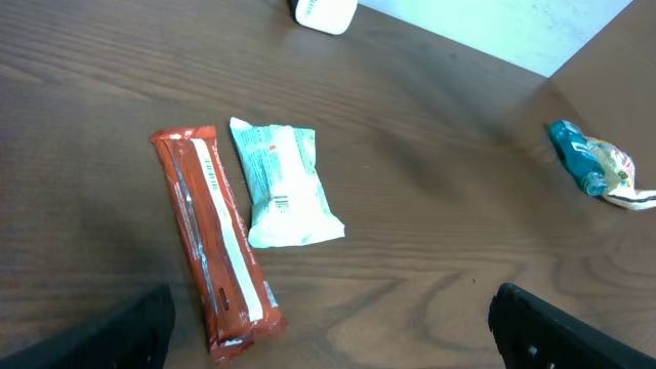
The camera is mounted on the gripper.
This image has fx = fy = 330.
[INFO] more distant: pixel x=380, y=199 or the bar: Pixel x=380, y=199
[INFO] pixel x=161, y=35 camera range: 33.7 cm
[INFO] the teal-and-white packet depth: 25.5 cm
